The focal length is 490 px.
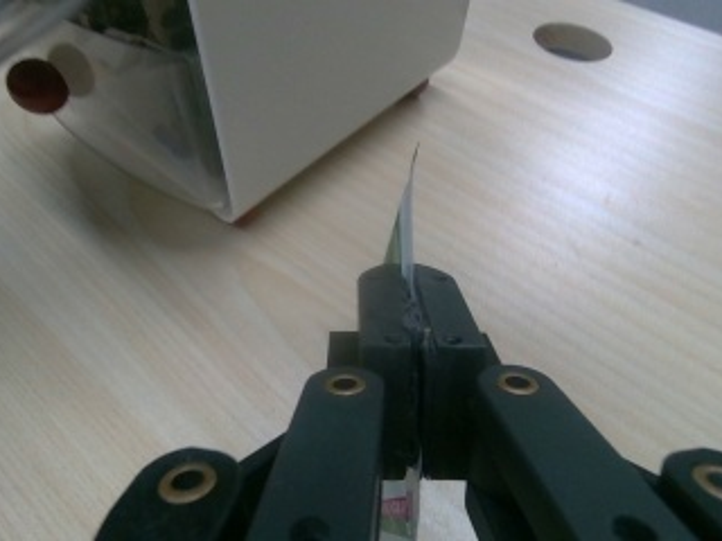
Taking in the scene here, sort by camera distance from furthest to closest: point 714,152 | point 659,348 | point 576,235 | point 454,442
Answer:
point 714,152
point 576,235
point 659,348
point 454,442

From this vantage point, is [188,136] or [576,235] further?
[576,235]

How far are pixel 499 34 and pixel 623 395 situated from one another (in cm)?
24.0

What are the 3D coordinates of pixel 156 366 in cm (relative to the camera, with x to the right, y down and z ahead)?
(-6.7, 3.2, 16.0)

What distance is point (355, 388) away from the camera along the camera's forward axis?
7.3cm

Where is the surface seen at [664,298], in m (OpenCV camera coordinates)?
(0.118, 0.011, 0.191)

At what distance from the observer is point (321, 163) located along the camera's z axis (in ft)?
0.737

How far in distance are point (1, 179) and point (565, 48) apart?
1.041 ft

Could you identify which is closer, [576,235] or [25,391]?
[25,391]

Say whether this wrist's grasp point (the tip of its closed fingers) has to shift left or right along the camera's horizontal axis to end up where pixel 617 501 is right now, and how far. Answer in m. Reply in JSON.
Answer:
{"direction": "right", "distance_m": 0.019}

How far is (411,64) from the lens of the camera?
0.713ft

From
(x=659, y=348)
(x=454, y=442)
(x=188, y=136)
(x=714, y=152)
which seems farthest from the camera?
(x=714, y=152)

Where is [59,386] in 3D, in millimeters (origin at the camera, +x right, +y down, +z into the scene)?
(-96, 37, 153)

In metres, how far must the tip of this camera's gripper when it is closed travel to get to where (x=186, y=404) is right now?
0.082

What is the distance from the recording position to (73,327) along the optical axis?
0.545 ft

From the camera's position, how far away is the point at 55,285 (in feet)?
0.578

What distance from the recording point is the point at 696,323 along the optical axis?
0.185 m

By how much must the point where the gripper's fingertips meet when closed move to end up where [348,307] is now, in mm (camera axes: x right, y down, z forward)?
(-12, 5, 66)

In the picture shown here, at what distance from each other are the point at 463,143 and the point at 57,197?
0.604 feet

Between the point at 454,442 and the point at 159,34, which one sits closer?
the point at 454,442

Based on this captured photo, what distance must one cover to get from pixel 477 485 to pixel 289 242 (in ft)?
0.444

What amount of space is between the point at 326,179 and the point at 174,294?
0.083 metres

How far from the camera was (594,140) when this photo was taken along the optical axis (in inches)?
9.81

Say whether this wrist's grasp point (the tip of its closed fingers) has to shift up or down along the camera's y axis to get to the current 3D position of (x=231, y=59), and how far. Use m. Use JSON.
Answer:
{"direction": "up", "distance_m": 0.066}

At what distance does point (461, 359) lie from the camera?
0.080 m

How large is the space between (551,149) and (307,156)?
12.7 cm

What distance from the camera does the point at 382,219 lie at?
206mm
